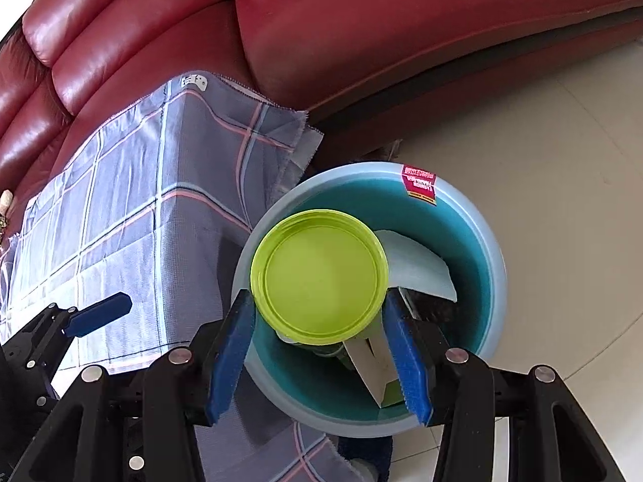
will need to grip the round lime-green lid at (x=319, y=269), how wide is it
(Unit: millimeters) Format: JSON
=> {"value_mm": 56}
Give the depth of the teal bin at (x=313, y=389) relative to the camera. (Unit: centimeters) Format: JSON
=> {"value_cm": 25.9}
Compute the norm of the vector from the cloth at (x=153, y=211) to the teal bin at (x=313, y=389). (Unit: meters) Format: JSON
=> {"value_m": 0.234}
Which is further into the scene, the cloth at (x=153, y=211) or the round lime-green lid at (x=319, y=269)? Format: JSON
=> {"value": "cloth"}
